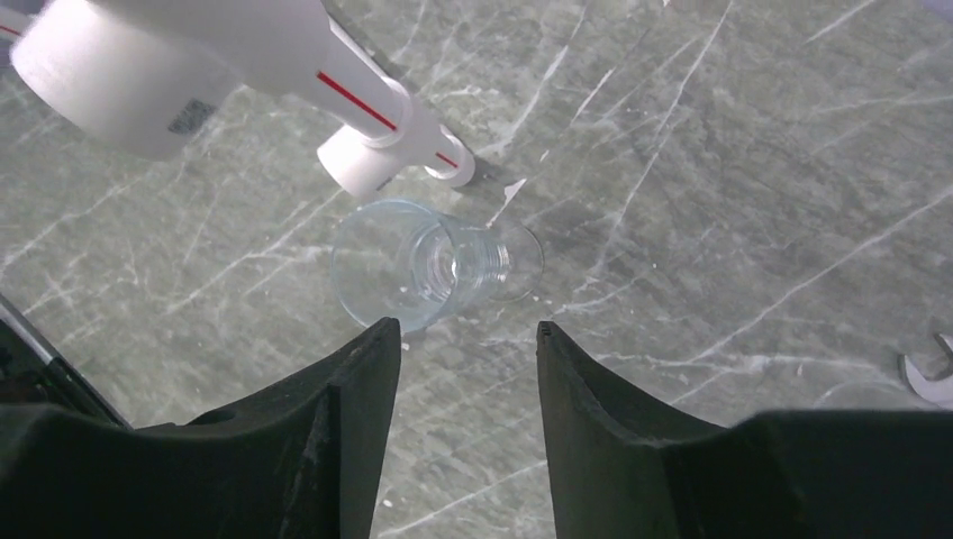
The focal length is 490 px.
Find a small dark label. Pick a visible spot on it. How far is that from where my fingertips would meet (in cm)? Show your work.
Where the fingertips would meet: pixel (466, 328), depth ≈ 14.9 cm
Small dark label: pixel (187, 124), depth ≈ 12.1 cm
Ahead = object depth - fingertip depth = 12.1 - 14.9 = -2.8 cm
Right of the fingertips ≈ -6.9 cm
Down from the fingertips ≈ -5.4 cm
Distance = √(ahead² + right² + down²) = √((-2.8)² + (-6.9)² + (-5.4)²) = 9.2 cm
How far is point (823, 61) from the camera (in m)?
0.36
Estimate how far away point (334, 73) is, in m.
0.16
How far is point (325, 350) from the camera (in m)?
0.44
